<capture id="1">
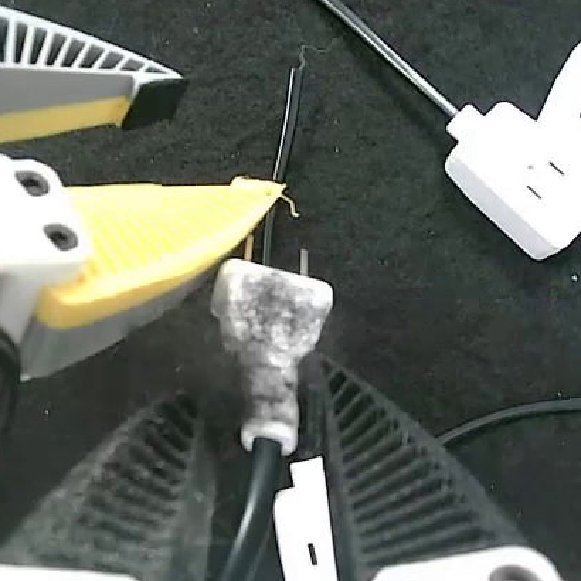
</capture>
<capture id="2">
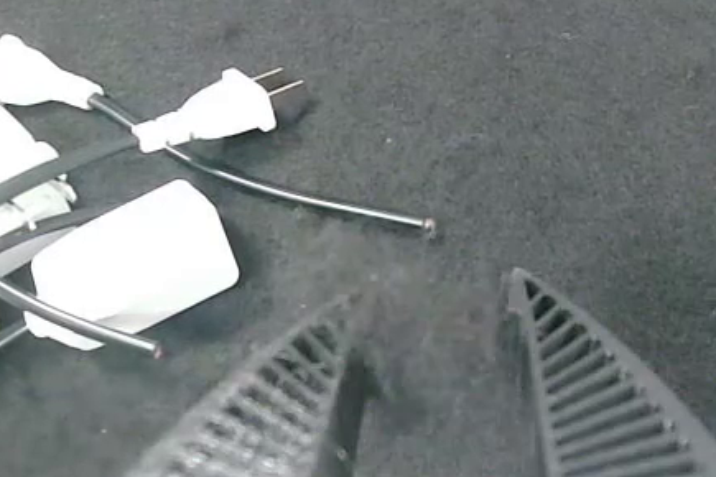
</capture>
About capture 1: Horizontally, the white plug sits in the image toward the right.
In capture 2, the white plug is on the left.
